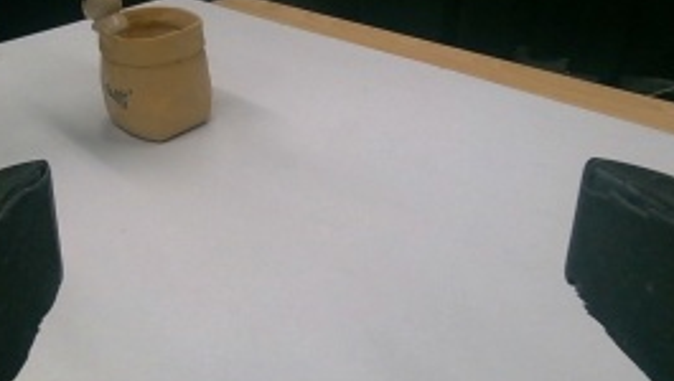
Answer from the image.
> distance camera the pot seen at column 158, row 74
35.5 cm
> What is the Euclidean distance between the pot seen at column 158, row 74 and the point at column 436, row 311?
22.8 cm
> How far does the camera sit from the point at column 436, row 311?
26.1 cm
